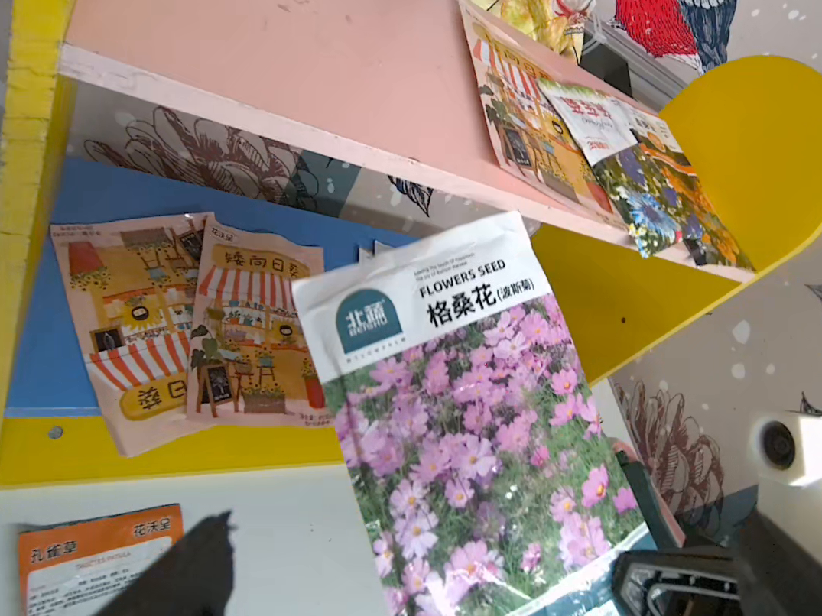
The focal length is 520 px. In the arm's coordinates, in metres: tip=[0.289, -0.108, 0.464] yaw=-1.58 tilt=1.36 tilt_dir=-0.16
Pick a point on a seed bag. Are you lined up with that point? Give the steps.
Seed bag: pixel (501, 516)
Spot straight below the gripper: (360, 609)
Offset right in the picture: about 0.067 m
Offset up in the picture: about 0.046 m
Picture right, in the arm's axes = (cos(yaw), sin(yaw)) = (cos(-1.58), sin(-1.58)) = (-0.009, -1.000)
Picture up, in the arm's axes = (-sin(yaw), cos(yaw)) = (1.000, -0.009)
Move = offset right * picture right + offset up * picture up = 0.067 * (-0.009, -1.000) + 0.046 * (1.000, -0.009) = (0.045, -0.067) m
Goal = tip + move = (0.289, -0.108) + (0.045, -0.067) = (0.334, -0.175) m
Distance to move = sqrt(0.045^2 + (-0.067)^2) = 0.081 m
Lined up (within 0.02 m)? 0.081 >= 0.02, so no
